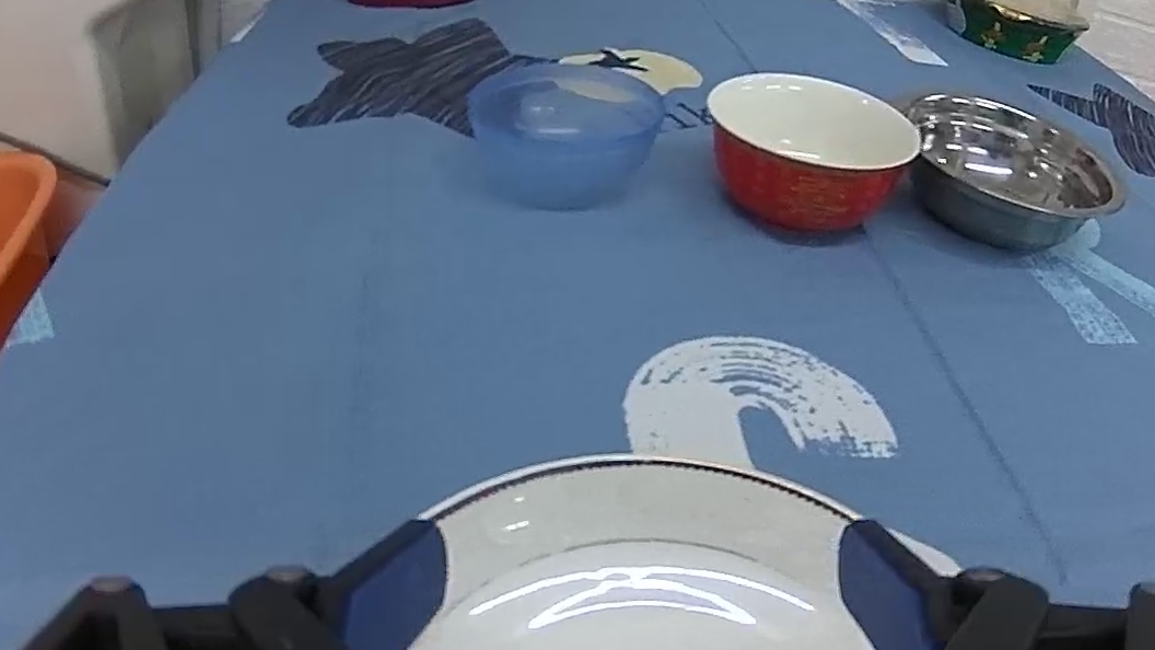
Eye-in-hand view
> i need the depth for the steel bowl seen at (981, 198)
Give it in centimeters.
~39.1cm
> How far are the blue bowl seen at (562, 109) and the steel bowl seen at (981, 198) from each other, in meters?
~0.229m
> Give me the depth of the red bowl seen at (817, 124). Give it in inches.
~17.2in
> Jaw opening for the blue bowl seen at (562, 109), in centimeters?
~8.7cm
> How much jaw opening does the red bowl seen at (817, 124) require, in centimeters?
~9.0cm
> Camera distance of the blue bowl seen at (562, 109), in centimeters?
~43.7cm
